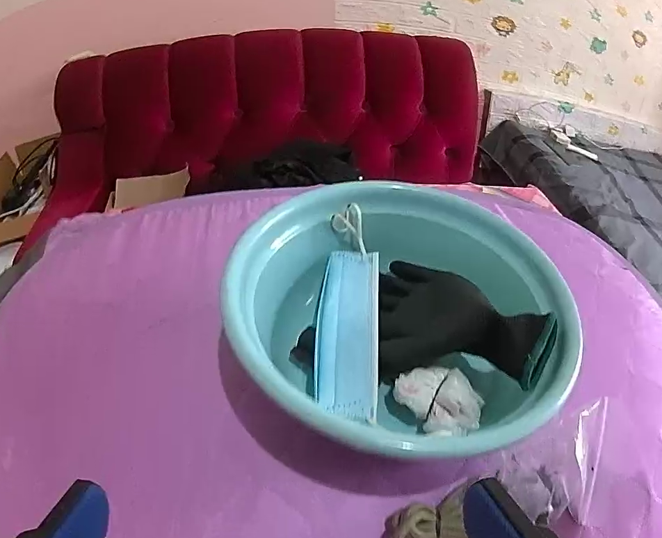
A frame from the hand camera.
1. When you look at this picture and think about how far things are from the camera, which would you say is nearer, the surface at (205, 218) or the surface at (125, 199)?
the surface at (205, 218)
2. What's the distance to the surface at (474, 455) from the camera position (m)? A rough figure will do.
0.21 m
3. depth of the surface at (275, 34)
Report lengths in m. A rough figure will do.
1.10 m
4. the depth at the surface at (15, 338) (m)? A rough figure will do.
0.35 m
